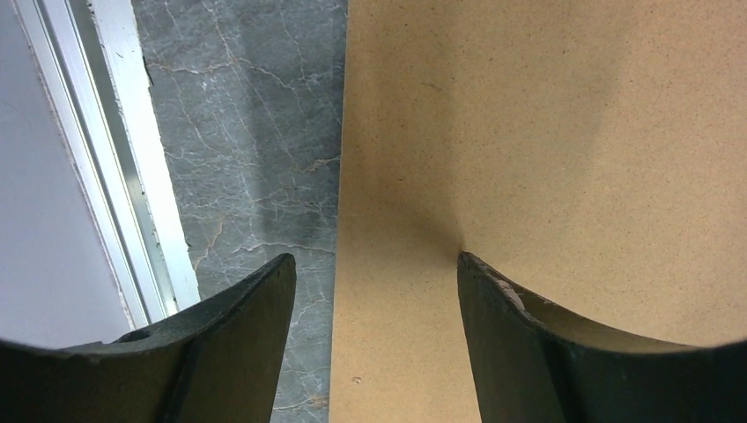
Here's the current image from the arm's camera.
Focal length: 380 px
**quick check: the brown board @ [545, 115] left or right of the tool tip**
Should be right.

**How far does the hand need to go straight ahead to be even with the brown board?**
2.5cm from the fingertips.

